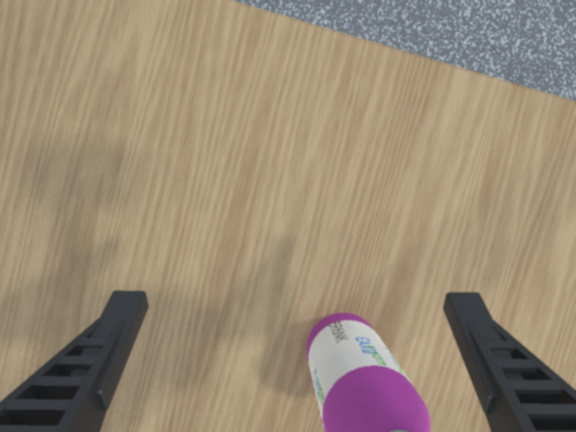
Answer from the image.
Operator: Check whether the bottle at column 361, row 380 lies at a greater depth than point column 69, row 118.
Robot: nope
Operator: what's the real distance point column 353, row 330 to the bottle at column 361, row 380
Reply in plain English.
Robot: The vector from point column 353, row 330 to the bottle at column 361, row 380 has a length of 2.2 inches.
Operator: Estimate the camera's range to point column 353, row 330. Reply in plain English.
Robot: In this image, the depth of point column 353, row 330 is roughly 9.9 inches.
Operator: If you stretched a string from point column 358, row 196 straight to point column 527, row 75, how long would it be? Reply in plain English.
Robot: A straight line from point column 358, row 196 to point column 527, row 75 would be 33.9 inches long.
Operator: From the camera's point of view, which is nearer: point column 527, row 75 or point column 17, row 76? Reply in plain English.
Robot: In this photo, of point column 527, row 75 and point column 17, row 76, the one closer to the camera is point column 17, row 76.
Operator: distance camera point column 358, row 196
Reply in plain English.
Robot: Point column 358, row 196 lies at roughly 10.9 inches from the camera.
